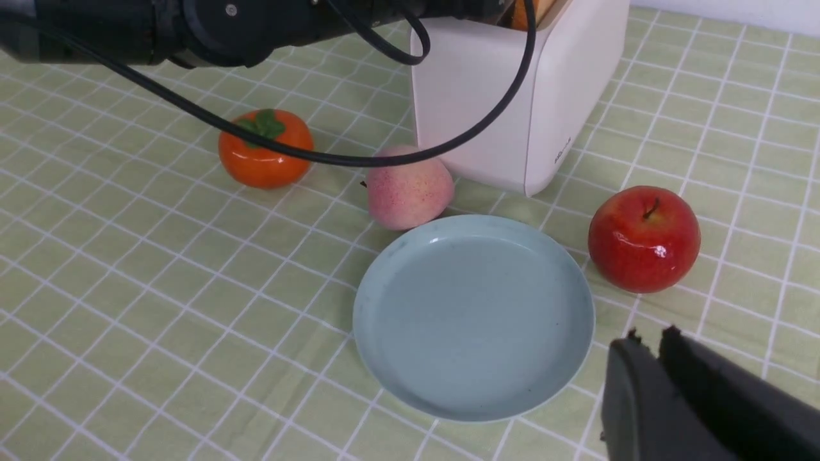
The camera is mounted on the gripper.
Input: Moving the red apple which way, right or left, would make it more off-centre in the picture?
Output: right
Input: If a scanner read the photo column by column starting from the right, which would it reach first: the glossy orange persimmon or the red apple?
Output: the red apple
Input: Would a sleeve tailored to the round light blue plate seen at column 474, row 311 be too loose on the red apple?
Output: yes
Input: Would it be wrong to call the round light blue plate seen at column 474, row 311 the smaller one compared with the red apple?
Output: yes
